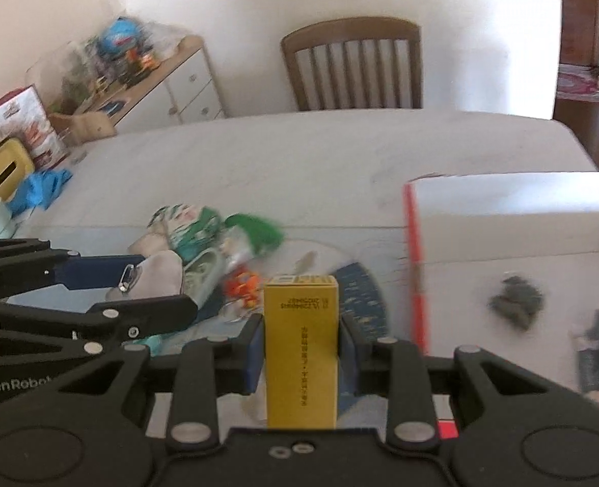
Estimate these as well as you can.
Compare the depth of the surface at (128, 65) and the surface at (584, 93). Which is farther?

the surface at (584, 93)

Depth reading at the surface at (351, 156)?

0.546 metres

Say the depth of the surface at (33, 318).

0.118 metres

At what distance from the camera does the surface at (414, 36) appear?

0.989 metres

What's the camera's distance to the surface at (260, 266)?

0.432 metres

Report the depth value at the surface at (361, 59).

1.136 metres

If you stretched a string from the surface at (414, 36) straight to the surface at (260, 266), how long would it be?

0.944 metres

